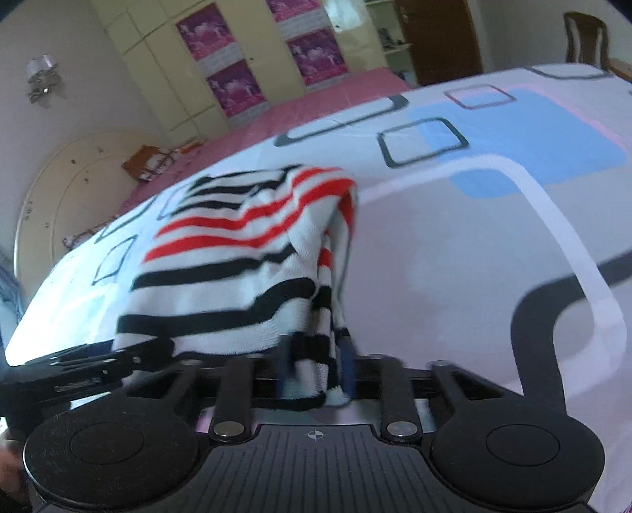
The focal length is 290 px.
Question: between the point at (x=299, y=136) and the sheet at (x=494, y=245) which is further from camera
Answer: the point at (x=299, y=136)

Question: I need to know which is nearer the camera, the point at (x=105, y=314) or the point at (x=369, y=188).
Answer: the point at (x=369, y=188)

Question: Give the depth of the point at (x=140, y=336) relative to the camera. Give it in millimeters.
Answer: 182 mm

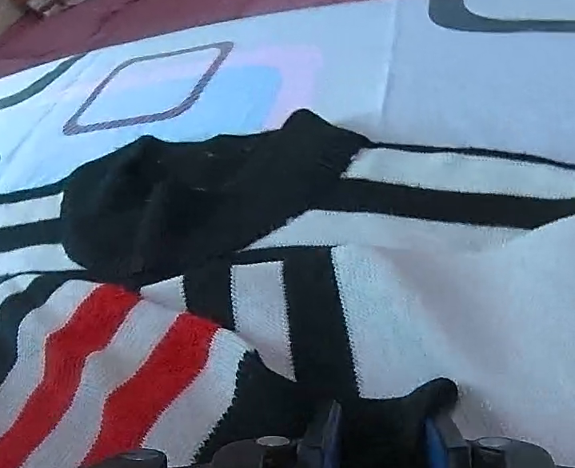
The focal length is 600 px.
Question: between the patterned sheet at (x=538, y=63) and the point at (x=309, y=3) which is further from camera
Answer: the point at (x=309, y=3)

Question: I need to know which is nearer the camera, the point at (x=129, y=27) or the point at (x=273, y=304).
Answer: the point at (x=273, y=304)

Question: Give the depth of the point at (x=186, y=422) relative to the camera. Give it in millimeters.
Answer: 167 mm

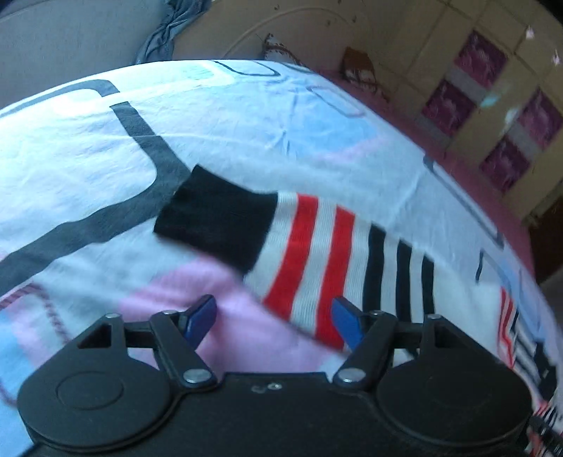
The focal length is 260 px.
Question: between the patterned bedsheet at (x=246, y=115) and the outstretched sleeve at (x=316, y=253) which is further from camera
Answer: the patterned bedsheet

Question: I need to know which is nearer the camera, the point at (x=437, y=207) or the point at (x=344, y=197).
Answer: the point at (x=344, y=197)

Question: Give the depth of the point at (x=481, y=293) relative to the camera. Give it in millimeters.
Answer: 245 mm

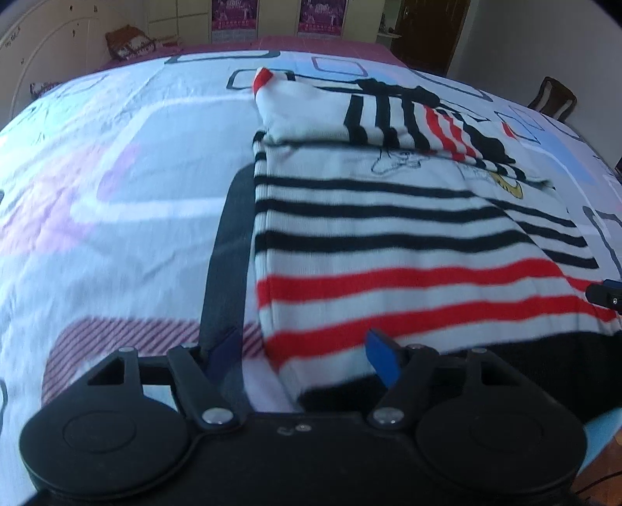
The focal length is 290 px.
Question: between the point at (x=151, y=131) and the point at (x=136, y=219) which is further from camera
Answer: the point at (x=151, y=131)

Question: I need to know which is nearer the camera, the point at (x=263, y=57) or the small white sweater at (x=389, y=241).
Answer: the small white sweater at (x=389, y=241)

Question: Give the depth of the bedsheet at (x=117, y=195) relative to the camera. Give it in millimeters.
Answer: 202 mm

